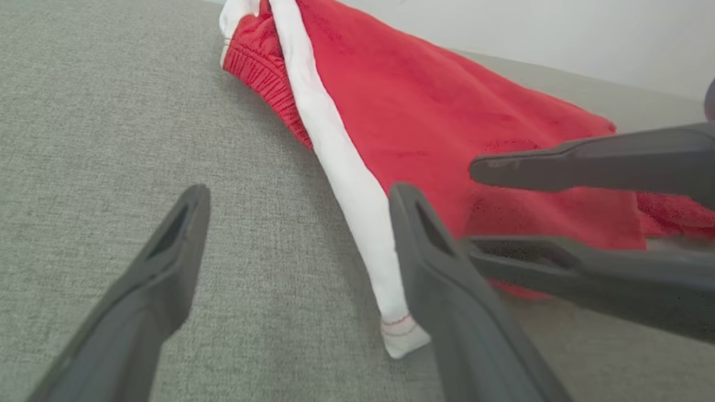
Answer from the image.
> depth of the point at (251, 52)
Approximately 23.6 centimetres.
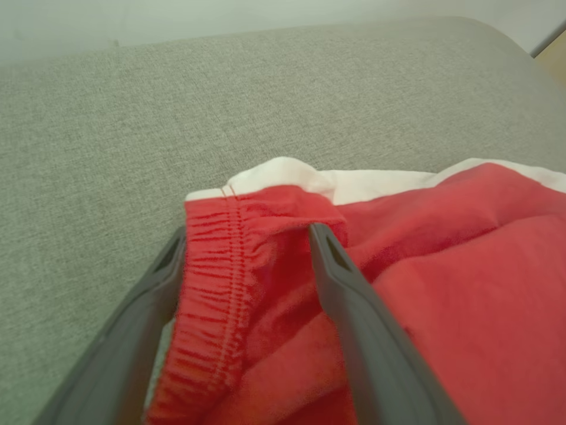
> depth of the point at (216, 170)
Approximately 14.6 centimetres.
